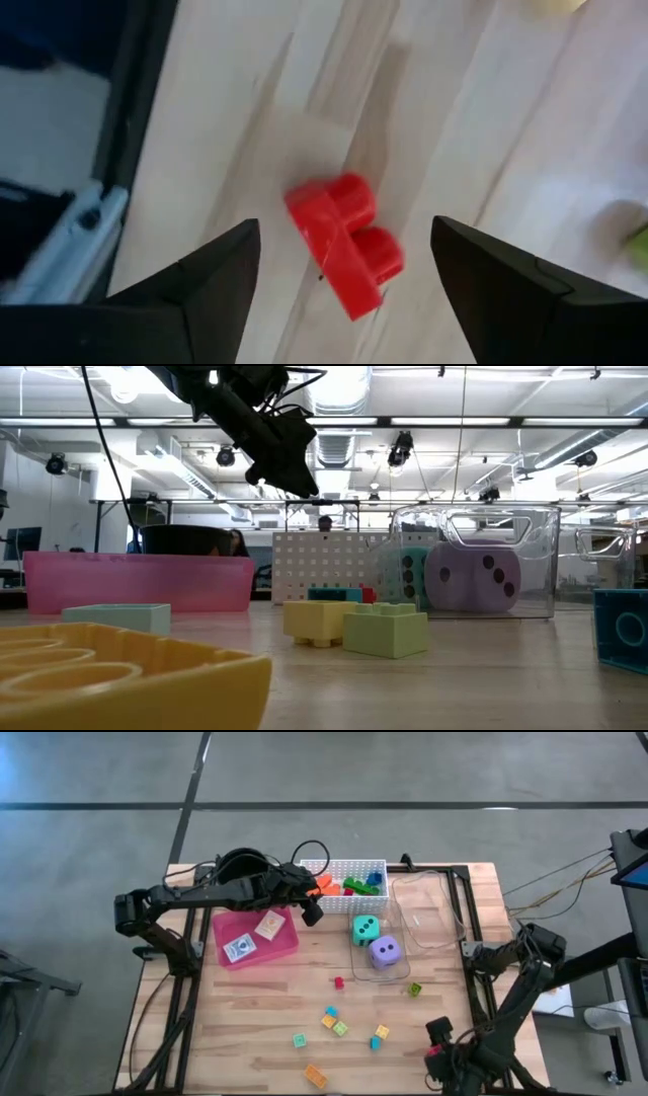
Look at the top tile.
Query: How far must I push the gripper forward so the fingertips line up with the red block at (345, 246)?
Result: about 3.0 centimeters
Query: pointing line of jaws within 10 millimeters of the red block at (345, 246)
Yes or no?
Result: no
